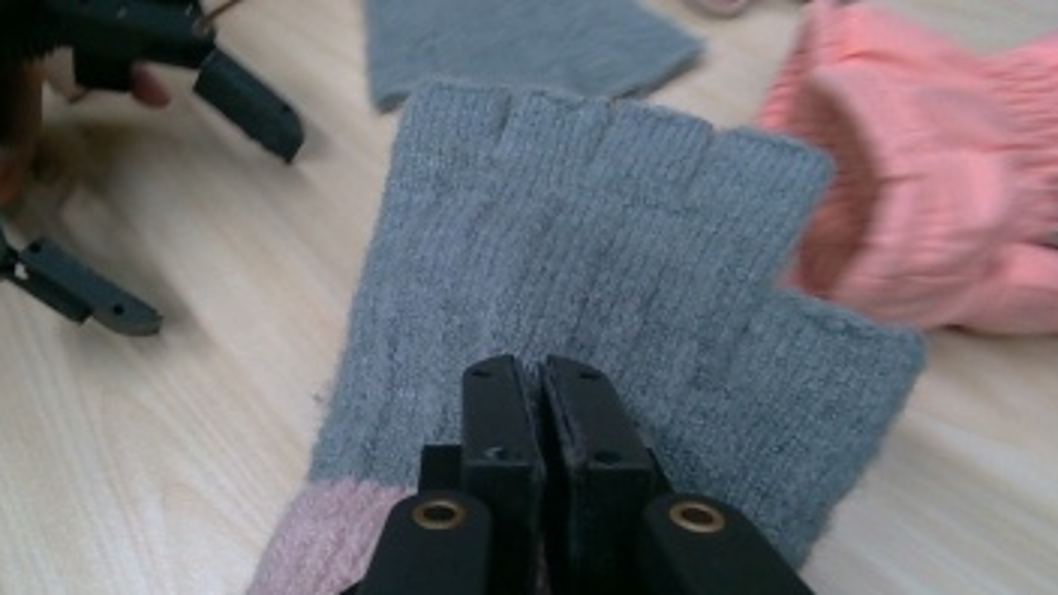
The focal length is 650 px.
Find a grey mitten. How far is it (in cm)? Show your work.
Location: (575, 46)
Endpoints: (368, 55), (695, 55)
Size in the image = 695 - 368 = 327 px
Physical size: about 12.3 cm
Distance = focal length * physical size / size in the image = 650 * 12.3 / 327 = 24.4 cm
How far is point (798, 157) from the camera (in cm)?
11.6
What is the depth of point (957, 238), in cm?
13.4
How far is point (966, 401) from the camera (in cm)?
16.1
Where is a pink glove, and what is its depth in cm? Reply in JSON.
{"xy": [960, 133], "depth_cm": 13.7}
